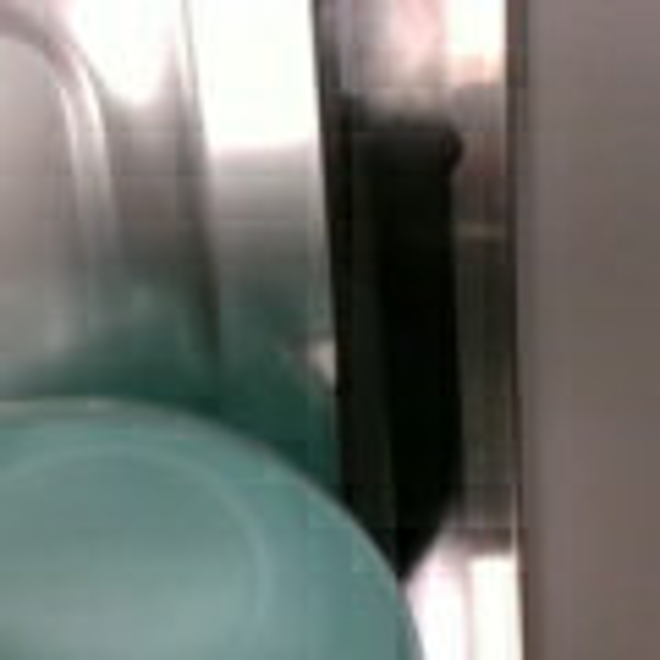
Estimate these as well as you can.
<question>Estimate the distance from the camera to the point at (602, 541). (in m)</question>
<answer>about 0.244 m</answer>
<question>What's the distance to the point at (96, 382) from the camera position (m)?</question>
<answer>about 0.183 m</answer>
<question>i need the depth for the point at (134, 96)
(in m)</question>
<answer>about 0.168 m</answer>
<question>If I'm looking through this camera, how far away is the point at (470, 470) (m)?</question>
<answer>about 0.190 m</answer>
<question>Give the depth of the point at (442, 492) relative to the camera. (in m)</question>
<answer>about 0.192 m</answer>
<question>What's the spatial distance between the point at (442, 492) and the point at (96, 382) (m)?</question>
<answer>about 0.081 m</answer>
<question>How far does the point at (382, 442) lie from the point of view of this shot (m)?</question>
<answer>about 0.189 m</answer>
